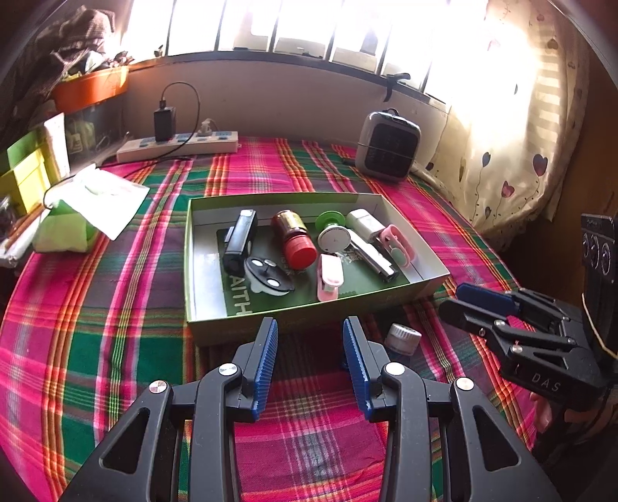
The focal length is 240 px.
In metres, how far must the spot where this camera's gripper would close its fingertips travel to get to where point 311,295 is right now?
0.077

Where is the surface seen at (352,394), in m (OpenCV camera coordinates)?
(0.032, 0.095, 0.152)

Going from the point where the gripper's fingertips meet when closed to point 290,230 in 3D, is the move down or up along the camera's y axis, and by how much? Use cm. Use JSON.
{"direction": "up", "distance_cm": 6.4}

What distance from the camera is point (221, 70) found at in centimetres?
40.9

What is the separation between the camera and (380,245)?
277 mm

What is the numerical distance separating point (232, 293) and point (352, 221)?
0.529 feet

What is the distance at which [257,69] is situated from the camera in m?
0.423

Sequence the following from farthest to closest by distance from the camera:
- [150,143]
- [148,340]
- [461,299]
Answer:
[150,143]
[461,299]
[148,340]

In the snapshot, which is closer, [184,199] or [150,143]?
[184,199]

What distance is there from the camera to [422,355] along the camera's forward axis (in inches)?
7.23

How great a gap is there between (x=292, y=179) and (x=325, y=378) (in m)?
0.299

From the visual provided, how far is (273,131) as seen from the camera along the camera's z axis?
53.7cm

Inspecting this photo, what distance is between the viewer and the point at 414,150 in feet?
1.299

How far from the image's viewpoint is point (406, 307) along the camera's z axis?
0.720ft

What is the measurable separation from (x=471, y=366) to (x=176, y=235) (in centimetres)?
33.5

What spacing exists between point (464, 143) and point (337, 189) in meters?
0.473

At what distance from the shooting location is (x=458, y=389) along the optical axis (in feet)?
0.199

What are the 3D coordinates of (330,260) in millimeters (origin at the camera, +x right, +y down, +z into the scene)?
(19, -2, 209)

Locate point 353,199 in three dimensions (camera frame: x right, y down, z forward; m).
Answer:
(0.058, -0.081, 0.293)

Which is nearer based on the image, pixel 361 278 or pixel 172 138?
pixel 361 278

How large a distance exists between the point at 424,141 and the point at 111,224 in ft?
2.451

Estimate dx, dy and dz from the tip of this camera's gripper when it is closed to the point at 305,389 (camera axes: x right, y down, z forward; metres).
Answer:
(-0.002, 0.054, 0.019)

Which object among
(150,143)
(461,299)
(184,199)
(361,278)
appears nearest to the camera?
(461,299)

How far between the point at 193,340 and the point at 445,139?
0.731 m

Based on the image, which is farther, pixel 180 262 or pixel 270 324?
pixel 180 262

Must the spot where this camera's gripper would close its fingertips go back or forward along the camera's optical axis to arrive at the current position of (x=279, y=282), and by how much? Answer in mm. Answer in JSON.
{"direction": "forward", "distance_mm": 56}

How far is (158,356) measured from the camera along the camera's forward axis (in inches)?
5.47
